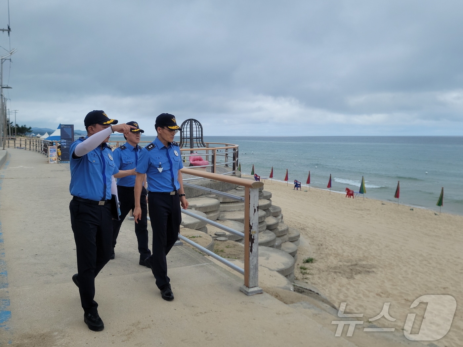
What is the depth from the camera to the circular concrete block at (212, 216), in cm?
839.1
